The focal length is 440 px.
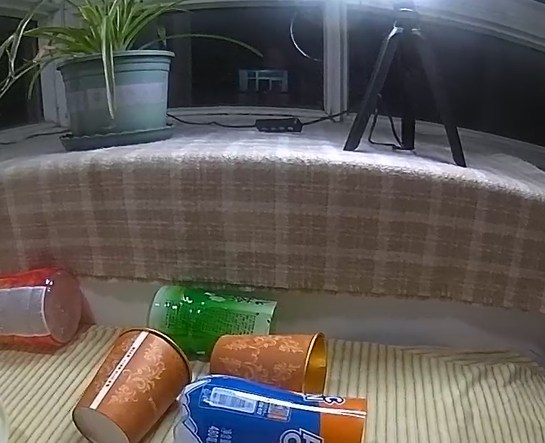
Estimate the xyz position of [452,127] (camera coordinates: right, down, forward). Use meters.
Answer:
(0.191, -0.110, 0.443)

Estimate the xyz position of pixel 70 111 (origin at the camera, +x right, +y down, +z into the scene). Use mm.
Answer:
(-248, -155, 518)

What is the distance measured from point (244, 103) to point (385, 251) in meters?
0.877

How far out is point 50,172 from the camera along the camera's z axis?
42.4cm

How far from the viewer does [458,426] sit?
332mm

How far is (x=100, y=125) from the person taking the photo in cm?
50.2

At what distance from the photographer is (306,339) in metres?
0.339

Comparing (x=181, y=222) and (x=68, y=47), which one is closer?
(x=181, y=222)

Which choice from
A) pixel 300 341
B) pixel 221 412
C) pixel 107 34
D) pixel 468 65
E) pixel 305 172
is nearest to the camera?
pixel 221 412

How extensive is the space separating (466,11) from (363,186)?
924 mm

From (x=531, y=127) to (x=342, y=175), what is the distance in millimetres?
978

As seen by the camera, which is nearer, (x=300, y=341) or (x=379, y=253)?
(x=300, y=341)

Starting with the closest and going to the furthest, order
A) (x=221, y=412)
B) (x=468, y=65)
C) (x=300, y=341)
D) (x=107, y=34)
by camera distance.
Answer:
1. (x=221, y=412)
2. (x=300, y=341)
3. (x=107, y=34)
4. (x=468, y=65)

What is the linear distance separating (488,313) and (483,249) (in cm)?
7.9

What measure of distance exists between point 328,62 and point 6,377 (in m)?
1.026

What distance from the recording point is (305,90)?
117.6cm

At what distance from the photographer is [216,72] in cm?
118.1

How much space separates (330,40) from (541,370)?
0.926 m

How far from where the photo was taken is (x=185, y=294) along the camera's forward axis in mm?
418

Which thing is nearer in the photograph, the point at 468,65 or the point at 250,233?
the point at 250,233

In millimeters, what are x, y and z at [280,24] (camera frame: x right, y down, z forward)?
(35, -540, 1120)

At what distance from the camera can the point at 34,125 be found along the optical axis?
0.994 m

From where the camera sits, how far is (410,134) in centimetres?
53.9
